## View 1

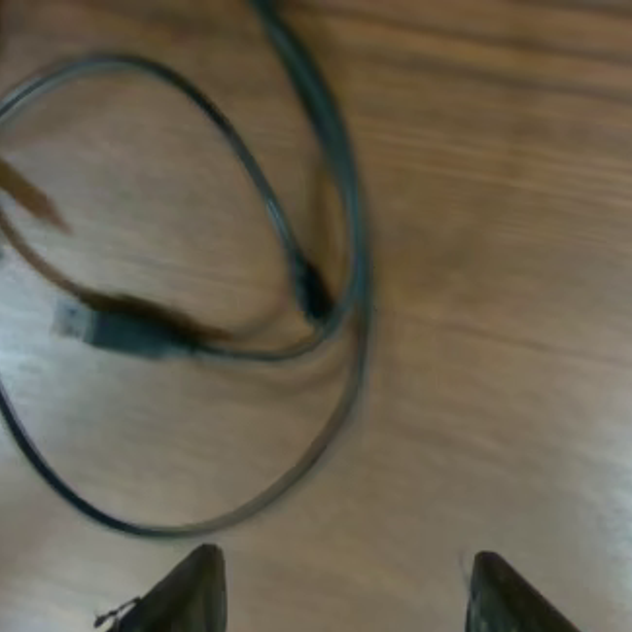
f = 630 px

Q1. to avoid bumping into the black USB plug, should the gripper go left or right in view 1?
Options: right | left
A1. right

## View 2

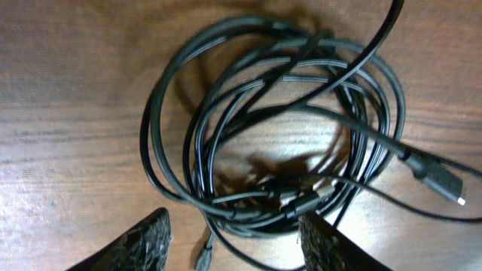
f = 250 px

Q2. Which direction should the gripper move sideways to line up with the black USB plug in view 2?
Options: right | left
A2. right

